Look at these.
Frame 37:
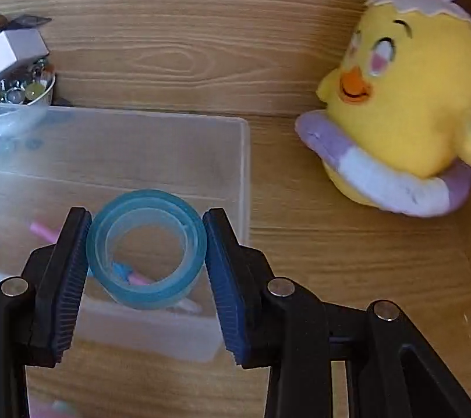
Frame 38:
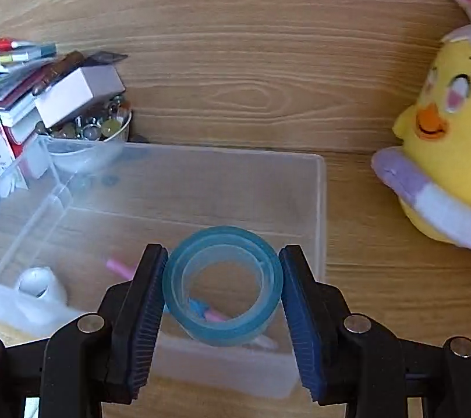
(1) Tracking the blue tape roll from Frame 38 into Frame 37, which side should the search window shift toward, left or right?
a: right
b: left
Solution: b
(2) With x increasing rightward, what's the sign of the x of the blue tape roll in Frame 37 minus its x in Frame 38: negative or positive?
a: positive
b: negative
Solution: b
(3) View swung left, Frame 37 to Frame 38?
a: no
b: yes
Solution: b
